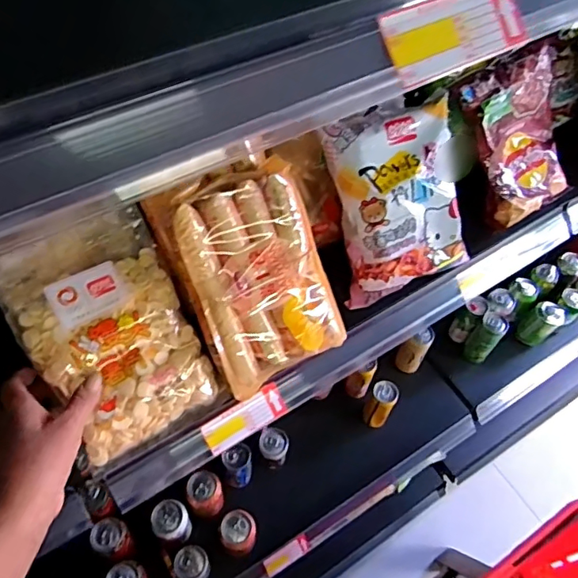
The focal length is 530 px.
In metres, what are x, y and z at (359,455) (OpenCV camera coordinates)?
(0.152, 0.357, 1.136)

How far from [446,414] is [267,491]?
0.438 metres

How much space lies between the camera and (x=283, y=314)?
0.536 metres

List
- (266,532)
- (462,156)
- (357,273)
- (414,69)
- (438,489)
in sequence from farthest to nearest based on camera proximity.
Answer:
(438,489)
(266,532)
(462,156)
(357,273)
(414,69)

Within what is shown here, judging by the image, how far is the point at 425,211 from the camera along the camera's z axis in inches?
23.71

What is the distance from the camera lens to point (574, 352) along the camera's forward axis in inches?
52.36

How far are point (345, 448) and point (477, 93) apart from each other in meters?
0.775

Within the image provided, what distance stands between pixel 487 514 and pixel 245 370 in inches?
49.44

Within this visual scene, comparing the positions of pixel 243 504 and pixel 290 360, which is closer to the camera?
pixel 290 360

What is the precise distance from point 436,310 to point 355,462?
583 mm

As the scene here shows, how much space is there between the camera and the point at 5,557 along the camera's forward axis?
373mm

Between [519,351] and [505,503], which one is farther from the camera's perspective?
[505,503]

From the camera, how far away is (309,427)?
1.164 metres

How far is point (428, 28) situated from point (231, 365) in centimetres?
35.0

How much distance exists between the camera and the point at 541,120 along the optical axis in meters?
0.732

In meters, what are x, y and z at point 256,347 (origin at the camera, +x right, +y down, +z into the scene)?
(-0.033, 0.060, 0.534)

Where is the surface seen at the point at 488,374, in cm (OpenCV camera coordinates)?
(45.3, 19.5, 120.5)

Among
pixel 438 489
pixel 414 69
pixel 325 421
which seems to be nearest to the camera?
pixel 414 69

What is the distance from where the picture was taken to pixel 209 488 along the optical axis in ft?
3.126

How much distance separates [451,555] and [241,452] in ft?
2.512

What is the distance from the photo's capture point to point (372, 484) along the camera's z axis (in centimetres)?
112.0

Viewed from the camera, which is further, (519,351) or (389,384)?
(519,351)

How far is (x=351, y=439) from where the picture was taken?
1153mm
